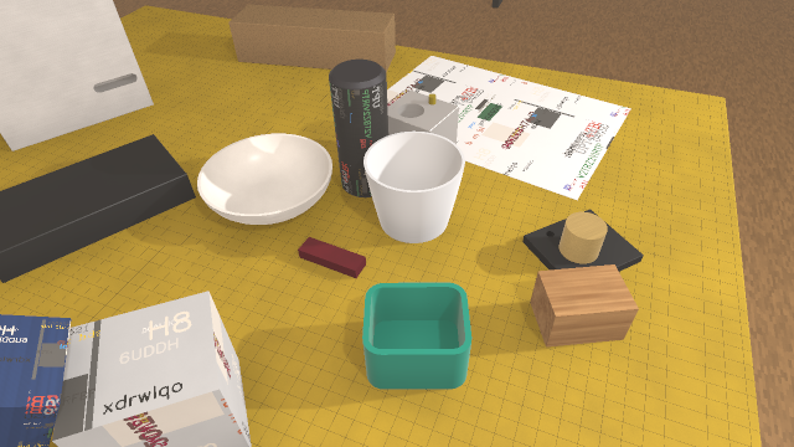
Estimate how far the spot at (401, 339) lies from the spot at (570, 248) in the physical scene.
17.1 centimeters
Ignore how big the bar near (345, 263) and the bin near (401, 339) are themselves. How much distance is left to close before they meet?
5.1 centimeters
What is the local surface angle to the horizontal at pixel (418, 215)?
81°
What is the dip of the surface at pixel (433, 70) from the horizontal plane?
0°
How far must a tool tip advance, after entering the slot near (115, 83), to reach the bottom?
2.0 centimeters
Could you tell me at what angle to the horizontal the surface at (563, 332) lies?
90°
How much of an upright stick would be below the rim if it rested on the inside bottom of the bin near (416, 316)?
4.3 centimeters
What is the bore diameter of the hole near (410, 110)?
2.8 centimeters
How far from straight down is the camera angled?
46°
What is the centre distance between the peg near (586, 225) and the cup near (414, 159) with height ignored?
16.0 centimeters
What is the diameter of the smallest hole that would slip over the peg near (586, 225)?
3.5 centimeters
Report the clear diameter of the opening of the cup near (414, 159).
8.7 centimeters
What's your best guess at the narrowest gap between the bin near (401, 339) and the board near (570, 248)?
10.4 centimeters
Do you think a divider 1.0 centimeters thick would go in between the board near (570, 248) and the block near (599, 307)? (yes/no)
No
